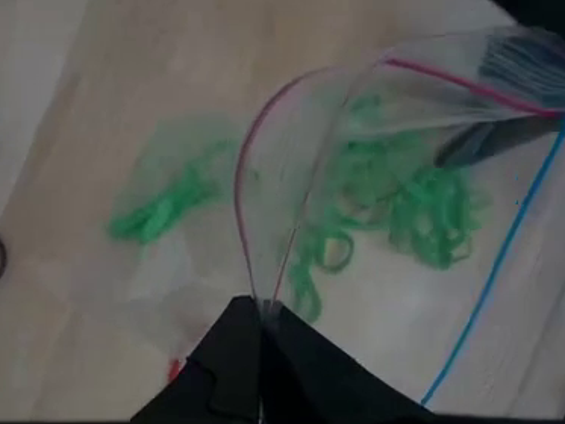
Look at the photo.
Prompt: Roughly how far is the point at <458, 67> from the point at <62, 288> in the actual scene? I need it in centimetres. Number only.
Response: 26.9

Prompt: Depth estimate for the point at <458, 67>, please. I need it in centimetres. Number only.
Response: 33.1

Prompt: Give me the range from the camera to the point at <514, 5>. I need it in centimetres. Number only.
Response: 23.1

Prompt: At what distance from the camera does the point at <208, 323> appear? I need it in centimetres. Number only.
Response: 25.1

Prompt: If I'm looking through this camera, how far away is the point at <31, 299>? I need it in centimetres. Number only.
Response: 20.0

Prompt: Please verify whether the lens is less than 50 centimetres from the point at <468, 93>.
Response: Yes

